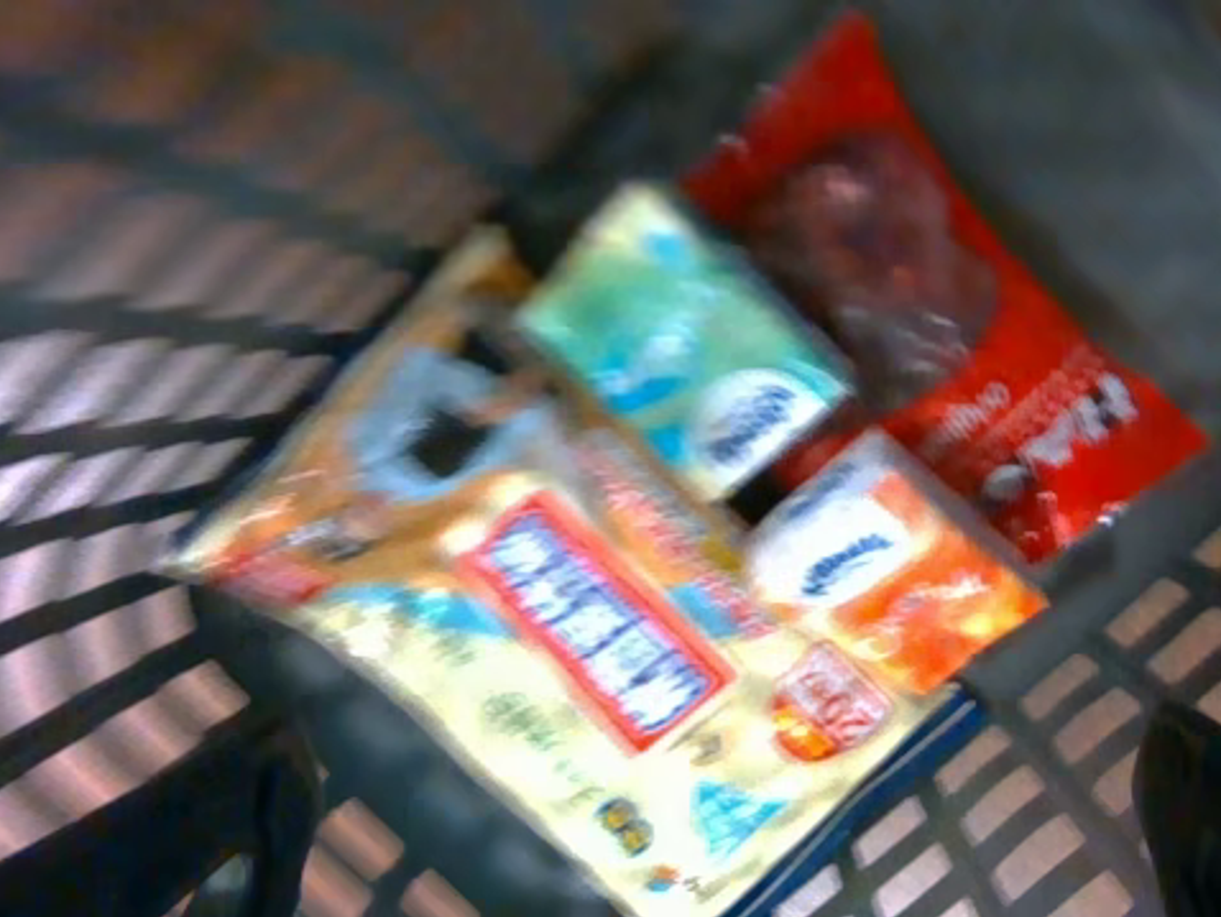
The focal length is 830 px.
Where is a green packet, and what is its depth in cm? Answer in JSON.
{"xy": [660, 320], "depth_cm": 22.1}
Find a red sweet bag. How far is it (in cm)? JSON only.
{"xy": [1033, 422], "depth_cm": 24.3}
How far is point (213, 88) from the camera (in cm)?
13.3
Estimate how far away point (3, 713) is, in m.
0.203
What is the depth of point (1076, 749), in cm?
24.4
